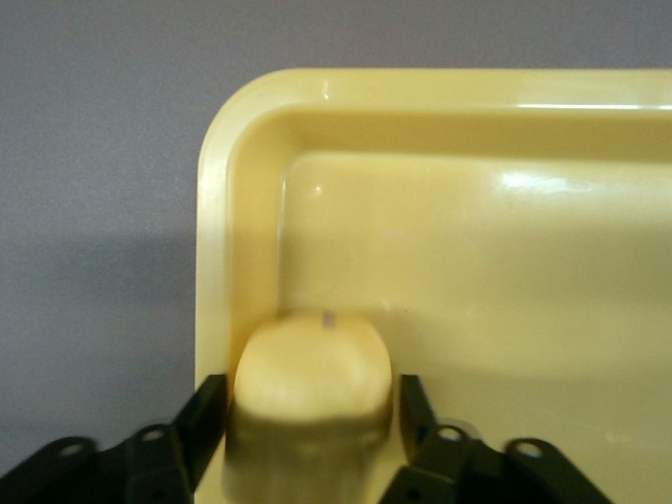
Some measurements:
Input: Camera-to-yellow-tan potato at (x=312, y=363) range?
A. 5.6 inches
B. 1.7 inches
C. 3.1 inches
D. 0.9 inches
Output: A.
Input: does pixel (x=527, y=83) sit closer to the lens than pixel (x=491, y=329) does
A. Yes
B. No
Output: A.
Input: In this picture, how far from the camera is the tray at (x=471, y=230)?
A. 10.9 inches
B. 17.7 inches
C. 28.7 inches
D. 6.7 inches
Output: D.
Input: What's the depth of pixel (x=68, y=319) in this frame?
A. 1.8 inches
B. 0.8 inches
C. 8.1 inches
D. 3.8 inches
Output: C.
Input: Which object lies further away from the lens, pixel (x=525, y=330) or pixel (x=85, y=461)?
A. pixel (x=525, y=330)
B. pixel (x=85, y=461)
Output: A.
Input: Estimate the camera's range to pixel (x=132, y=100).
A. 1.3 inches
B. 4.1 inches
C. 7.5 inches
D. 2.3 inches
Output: C.
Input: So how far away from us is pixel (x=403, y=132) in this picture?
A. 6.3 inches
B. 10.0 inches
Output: A.
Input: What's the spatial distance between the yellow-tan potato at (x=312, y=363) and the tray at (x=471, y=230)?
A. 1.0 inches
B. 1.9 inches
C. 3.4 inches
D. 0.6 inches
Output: C.
